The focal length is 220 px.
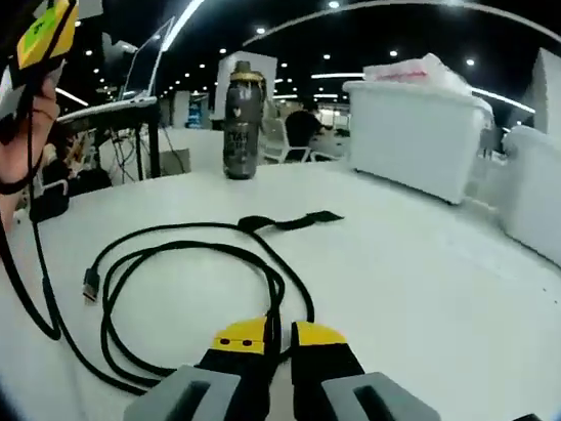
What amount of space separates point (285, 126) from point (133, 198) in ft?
7.343

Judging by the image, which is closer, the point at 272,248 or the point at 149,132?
the point at 272,248

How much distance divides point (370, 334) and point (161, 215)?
26.1cm

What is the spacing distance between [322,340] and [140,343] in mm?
105

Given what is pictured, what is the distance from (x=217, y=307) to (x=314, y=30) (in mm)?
4401

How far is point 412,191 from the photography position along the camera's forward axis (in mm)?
497

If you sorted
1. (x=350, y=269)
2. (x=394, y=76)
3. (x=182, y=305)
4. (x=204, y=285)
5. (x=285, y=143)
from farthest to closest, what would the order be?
(x=285, y=143)
(x=394, y=76)
(x=350, y=269)
(x=204, y=285)
(x=182, y=305)

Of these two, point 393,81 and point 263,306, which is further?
point 393,81

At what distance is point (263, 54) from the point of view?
4.082 m

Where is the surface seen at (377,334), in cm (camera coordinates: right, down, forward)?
(6.4, 8.2, 11.6)

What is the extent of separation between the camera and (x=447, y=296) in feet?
0.471

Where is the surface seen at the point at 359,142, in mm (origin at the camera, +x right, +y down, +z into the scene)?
(230, -199, 583)

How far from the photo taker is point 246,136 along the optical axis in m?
0.390

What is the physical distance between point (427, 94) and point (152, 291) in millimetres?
596

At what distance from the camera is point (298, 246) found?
214 mm

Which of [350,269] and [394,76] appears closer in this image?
[350,269]

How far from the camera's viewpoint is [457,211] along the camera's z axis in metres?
0.391

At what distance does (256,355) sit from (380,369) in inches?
3.19

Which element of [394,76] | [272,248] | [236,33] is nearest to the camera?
[272,248]

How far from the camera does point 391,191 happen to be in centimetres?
46.6

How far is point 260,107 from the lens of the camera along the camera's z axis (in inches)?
15.11

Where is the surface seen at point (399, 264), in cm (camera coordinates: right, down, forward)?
(12.1, 5.5, 19.3)

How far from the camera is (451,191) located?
0.403 m
